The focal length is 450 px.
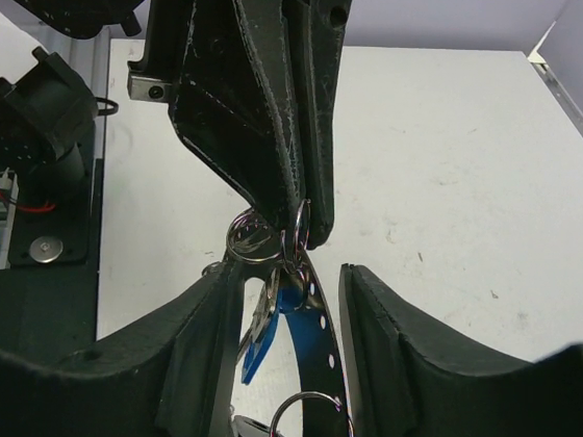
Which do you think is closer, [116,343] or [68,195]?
[116,343]

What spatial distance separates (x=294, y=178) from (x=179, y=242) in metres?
0.356

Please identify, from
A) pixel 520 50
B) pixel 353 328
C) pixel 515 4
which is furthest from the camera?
pixel 520 50

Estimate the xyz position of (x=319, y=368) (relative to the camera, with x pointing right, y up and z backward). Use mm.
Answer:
(8, -45, -135)

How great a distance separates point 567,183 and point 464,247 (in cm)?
23.0

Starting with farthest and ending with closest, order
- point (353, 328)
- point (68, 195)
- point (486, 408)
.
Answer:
point (68, 195) > point (353, 328) > point (486, 408)

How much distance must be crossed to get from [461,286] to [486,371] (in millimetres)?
479

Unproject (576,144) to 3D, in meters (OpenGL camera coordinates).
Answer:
(0.445, 0.116, -0.693)

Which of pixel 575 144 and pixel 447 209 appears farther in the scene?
pixel 575 144

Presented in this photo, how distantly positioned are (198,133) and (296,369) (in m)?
0.304

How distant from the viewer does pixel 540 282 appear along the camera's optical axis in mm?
530

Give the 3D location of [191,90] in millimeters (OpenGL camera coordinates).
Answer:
(-38, 49, -173)

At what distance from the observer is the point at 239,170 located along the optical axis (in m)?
0.167

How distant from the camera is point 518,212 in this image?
588mm

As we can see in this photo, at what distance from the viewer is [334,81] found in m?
0.158

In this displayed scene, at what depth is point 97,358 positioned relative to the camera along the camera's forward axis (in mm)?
72

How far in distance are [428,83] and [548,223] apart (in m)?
0.282

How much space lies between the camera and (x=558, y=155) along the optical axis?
670 mm

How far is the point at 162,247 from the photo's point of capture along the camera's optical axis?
1.547ft

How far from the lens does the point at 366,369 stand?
0.386 feet

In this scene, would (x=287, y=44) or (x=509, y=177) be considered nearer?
(x=287, y=44)

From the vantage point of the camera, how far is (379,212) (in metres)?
0.547

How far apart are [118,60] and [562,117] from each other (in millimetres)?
693
